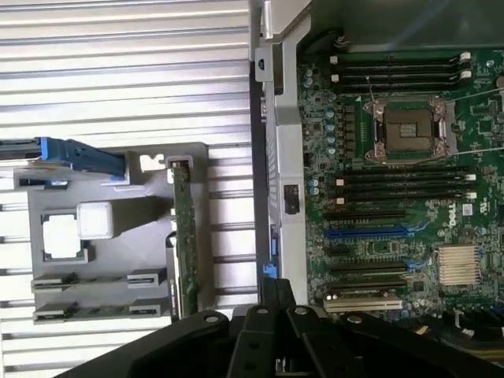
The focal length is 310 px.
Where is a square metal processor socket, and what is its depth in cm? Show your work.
Location: (408, 126)
Edges: (385, 130), (432, 128)
Apparent span = √((432 − 385)² + (130 − 128)²) = 47 px
Actual span ≈ 5.4 cm
Depth = focal length × actual span ÷ apparent span = 310 × 5.4 ÷ 47 = 35.6 cm
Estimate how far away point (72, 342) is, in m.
0.378
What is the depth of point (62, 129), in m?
0.379
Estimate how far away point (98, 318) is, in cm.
36.3
